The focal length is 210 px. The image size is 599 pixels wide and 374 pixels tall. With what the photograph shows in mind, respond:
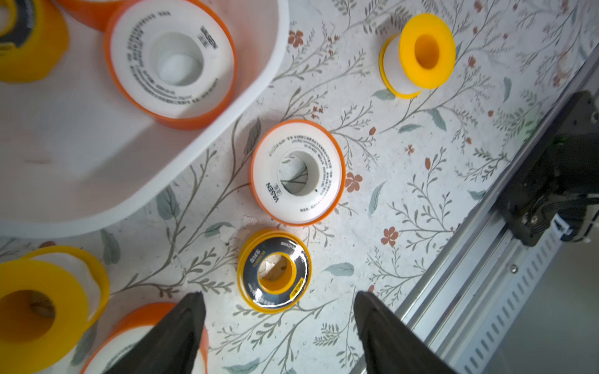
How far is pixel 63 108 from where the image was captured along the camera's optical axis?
12.6 centimetres

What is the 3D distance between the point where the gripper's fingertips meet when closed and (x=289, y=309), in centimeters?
9.6

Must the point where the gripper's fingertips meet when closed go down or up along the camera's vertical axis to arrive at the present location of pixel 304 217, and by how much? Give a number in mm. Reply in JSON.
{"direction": "up", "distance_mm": 29}

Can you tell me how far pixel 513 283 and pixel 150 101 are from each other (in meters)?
0.40

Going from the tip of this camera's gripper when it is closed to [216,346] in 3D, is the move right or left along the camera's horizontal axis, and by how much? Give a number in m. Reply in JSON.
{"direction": "left", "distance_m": 0.027}

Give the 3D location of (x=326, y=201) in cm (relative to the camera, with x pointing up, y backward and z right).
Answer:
(-1.1, -15.8, 3.1)

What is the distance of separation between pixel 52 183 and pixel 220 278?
0.11 meters

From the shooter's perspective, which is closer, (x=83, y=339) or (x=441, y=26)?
(x=83, y=339)

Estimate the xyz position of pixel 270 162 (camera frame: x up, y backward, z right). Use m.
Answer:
(0.015, -0.149, -0.011)

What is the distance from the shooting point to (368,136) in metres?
0.19

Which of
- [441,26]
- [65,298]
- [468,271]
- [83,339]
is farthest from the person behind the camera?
[468,271]

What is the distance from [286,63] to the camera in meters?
0.17

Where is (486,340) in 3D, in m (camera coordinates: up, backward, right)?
(-0.163, -0.235, 0.227)

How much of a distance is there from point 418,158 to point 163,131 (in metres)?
0.23

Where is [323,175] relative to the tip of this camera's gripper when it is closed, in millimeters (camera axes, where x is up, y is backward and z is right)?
(57, -62, 28)

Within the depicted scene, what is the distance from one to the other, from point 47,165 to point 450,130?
1.095ft

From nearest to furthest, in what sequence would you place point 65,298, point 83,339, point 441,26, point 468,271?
point 65,298
point 83,339
point 441,26
point 468,271

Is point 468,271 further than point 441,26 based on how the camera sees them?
Yes

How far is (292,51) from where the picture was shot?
173mm

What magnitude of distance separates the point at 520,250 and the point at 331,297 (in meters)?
0.25

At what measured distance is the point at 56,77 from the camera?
0.416 feet

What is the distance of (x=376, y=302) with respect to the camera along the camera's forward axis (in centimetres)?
8.4

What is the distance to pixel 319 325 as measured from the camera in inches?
7.30

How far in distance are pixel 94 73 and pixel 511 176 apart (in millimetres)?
406

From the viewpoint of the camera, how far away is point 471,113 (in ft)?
0.76

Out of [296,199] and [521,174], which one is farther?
[521,174]

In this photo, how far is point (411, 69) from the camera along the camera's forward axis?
182 millimetres
